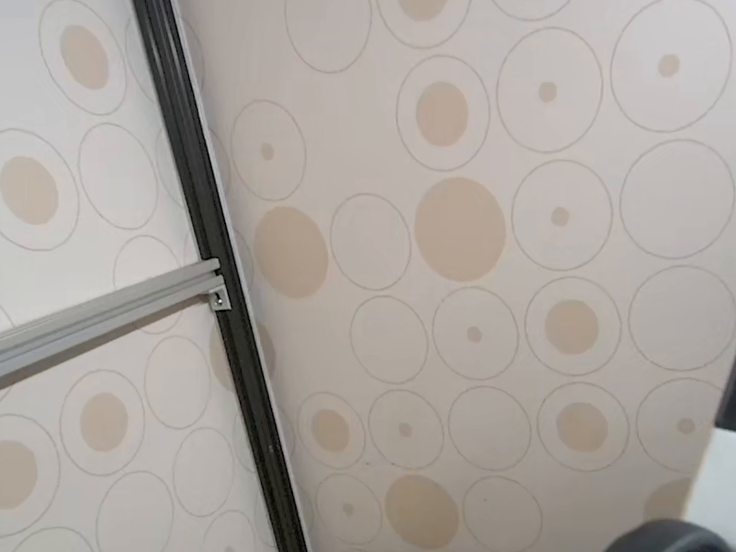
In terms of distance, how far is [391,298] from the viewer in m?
0.81

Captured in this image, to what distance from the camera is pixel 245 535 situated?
2.937ft

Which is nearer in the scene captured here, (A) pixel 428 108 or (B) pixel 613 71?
(B) pixel 613 71

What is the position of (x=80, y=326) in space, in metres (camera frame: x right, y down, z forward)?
(-0.281, 0.053, 0.704)

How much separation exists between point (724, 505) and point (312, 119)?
29.10 inches

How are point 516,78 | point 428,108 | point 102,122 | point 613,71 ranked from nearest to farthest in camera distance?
point 613,71, point 516,78, point 428,108, point 102,122

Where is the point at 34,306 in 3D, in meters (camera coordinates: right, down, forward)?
(-0.316, 0.034, 0.691)

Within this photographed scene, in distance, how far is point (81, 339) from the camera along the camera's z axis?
27.70 inches

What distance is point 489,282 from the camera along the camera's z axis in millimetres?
745

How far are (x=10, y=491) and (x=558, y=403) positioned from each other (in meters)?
0.56

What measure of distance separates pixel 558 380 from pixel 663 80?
300 mm

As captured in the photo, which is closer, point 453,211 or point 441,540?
point 453,211

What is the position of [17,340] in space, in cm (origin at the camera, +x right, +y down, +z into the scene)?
(-31.2, 6.0, 64.6)

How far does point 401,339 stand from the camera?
0.81 meters

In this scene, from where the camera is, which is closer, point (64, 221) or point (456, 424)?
point (64, 221)

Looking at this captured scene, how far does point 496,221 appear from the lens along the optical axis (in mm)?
729

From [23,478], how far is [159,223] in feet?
1.02

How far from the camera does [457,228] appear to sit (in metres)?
0.75

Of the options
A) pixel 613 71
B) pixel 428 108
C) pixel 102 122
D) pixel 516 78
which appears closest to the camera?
pixel 613 71

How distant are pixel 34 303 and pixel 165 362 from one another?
0.543ft

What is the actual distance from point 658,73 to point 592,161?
9.2cm

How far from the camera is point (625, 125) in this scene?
652 millimetres

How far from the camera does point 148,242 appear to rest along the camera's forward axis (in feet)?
2.70
